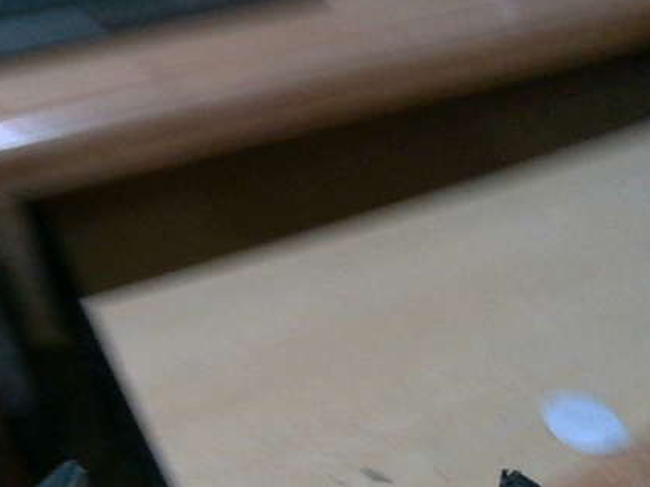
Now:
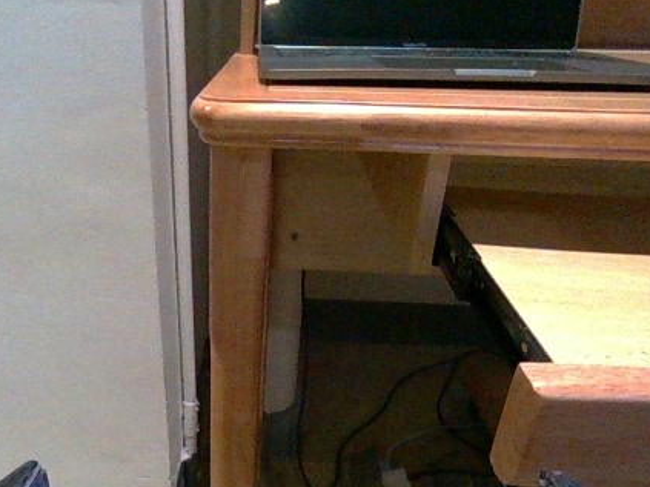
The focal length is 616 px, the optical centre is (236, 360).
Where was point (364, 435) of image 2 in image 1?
hidden
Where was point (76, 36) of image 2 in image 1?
out of view
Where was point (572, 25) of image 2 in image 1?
out of view
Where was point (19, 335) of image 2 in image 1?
out of view
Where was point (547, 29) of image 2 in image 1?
out of view
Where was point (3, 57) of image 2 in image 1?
out of view
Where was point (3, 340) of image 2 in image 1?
out of view
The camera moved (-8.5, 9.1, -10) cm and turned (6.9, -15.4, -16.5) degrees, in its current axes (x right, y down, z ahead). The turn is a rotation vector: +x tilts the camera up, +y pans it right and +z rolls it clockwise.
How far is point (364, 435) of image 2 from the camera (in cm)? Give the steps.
In image 1: hidden, so can't triangulate
Estimated depth ≈ 126.7 cm
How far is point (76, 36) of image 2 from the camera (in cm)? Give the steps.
In image 1: out of view, so can't triangulate
Estimated depth ≈ 61.1 cm
